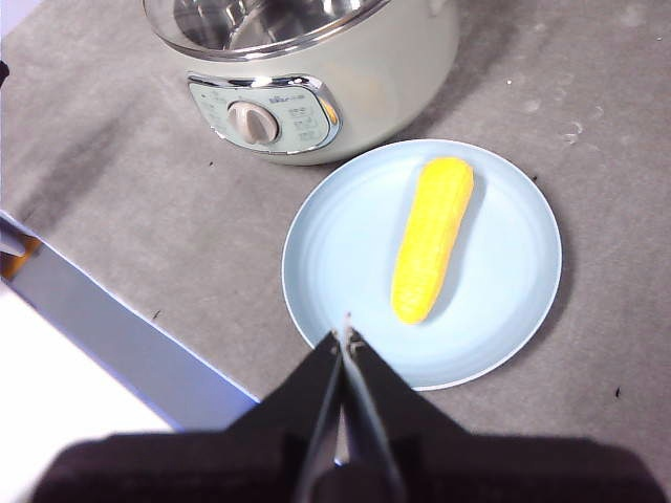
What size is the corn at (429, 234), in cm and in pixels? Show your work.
Physical size ≈ 12.8 cm
Edges: (402, 320), (454, 157)
Size in the image = √((454 − 402)² + (320 − 157)²) = 171 px
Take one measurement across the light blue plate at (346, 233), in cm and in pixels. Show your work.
Physical size ≈ 19.8 cm
Edges: (301, 208), (549, 309)
Size in the image = √((549 − 301)² + (309 − 208)²) = 268 px
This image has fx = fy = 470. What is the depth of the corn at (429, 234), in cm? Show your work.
Depth = focal length × physical size / size in the image = 470 × 12.8 / 171 = 35.2 cm
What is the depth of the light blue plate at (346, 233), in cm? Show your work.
Depth = focal length × physical size / size in the image = 470 × 19.8 / 268 = 34.7 cm
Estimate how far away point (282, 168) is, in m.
0.442
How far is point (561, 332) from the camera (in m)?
0.314
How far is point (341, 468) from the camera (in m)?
0.061
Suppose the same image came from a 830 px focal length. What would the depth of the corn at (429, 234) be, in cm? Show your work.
Depth = focal length × physical size / size in the image = 830 × 12.8 / 171 = 62.1 cm
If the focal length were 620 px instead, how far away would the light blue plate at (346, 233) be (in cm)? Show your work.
Depth = focal length × physical size / size in the image = 620 × 19.8 / 268 = 45.8 cm
